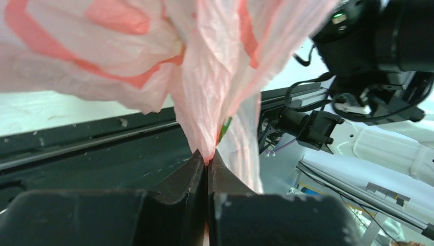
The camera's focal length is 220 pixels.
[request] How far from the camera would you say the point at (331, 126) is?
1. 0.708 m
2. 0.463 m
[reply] 2.
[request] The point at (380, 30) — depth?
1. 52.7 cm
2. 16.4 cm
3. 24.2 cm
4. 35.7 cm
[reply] 2.
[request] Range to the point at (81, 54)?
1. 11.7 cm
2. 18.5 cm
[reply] 2.
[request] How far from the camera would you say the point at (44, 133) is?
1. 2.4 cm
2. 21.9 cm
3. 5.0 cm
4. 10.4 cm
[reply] 2.
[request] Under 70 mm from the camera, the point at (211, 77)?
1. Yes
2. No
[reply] 2.
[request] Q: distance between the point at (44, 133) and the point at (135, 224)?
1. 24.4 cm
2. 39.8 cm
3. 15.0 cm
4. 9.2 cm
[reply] 1.
